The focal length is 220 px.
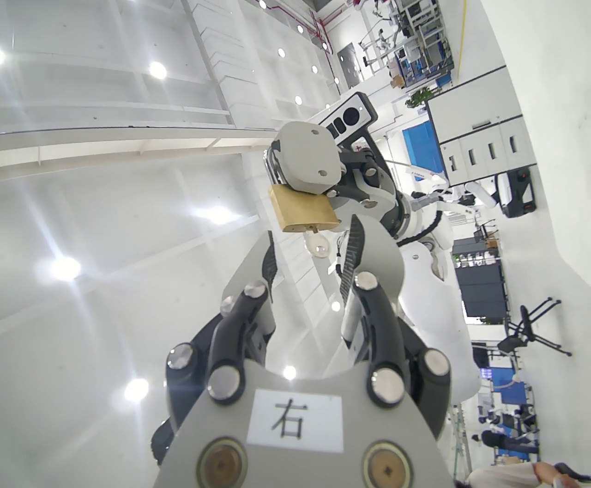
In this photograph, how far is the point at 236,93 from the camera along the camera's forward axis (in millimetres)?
4736

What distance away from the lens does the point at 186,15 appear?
439.9 cm

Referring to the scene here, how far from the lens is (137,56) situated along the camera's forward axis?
12.265ft

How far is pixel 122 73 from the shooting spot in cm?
358.2

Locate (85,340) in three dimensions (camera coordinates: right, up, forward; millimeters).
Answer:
(-3454, -1709, 3180)

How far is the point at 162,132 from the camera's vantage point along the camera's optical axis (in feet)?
11.03

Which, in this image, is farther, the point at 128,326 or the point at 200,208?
the point at 200,208

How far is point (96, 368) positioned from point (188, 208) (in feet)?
10.30

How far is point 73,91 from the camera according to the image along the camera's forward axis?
10.015 ft

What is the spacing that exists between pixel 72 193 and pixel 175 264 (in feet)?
6.51

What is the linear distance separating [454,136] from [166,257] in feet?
15.15

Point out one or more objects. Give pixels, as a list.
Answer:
- silver key (318,245)

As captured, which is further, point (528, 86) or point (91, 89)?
point (91, 89)

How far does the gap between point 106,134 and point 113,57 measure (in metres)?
1.98

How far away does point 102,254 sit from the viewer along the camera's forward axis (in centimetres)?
346.1

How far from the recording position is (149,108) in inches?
152.10

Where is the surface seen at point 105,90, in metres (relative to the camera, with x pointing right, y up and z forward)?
(-3.342, 2.427, 3.409)

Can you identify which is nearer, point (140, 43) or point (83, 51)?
point (83, 51)
